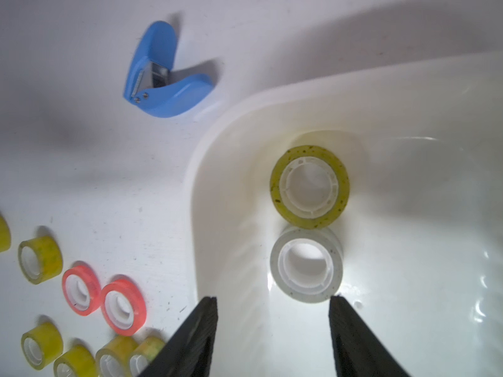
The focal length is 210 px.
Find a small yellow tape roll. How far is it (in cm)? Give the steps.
Location: (41, 341)
Edge pixels: (33, 329), (51, 361)
Apparent size = sqrt((51 - 33)^2 + (361 - 329)^2) = 37 px
True size: about 4.4 cm
Depth = focal length * true size / apparent size = 210 * 4.4 / 37 = 25.0 cm
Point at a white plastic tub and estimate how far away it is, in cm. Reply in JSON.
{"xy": [449, 135], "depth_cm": 11.6}
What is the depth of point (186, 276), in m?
0.192
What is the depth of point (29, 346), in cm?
26.6
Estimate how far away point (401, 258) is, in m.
0.132
